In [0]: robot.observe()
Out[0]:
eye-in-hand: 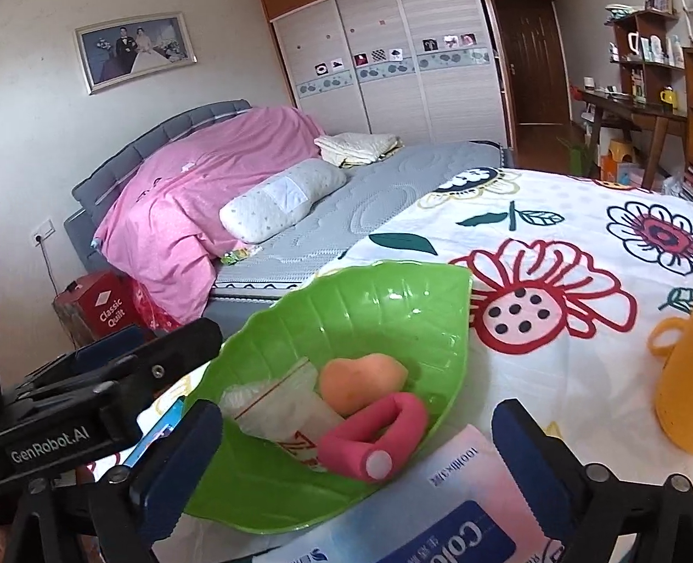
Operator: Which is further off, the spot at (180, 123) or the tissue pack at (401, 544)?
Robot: the spot at (180, 123)
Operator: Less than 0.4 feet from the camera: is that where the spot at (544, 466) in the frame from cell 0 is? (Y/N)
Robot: Y
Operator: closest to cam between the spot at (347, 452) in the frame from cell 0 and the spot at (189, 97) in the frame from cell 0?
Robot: the spot at (347, 452) in the frame from cell 0
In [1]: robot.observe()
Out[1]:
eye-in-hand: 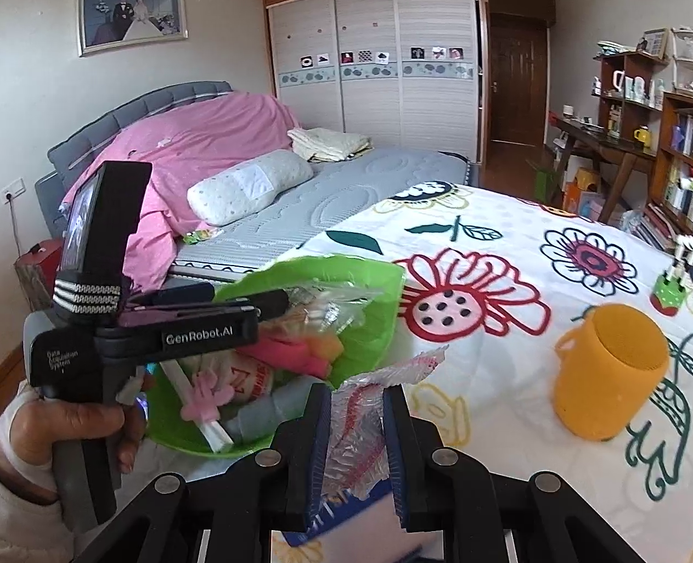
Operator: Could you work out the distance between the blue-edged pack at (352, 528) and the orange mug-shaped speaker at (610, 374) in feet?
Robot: 0.5 feet
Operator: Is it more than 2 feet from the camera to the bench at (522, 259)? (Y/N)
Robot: N
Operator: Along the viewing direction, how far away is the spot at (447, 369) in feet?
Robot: 0.8 feet
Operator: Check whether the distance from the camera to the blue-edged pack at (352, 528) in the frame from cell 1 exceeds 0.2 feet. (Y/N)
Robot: Y
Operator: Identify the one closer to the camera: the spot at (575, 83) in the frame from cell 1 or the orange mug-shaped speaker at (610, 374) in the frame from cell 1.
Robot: the orange mug-shaped speaker at (610, 374) in the frame from cell 1
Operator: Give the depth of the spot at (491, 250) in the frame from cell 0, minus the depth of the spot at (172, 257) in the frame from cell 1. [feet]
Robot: -2.9 feet
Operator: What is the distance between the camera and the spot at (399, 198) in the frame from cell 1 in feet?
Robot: 1.9 feet
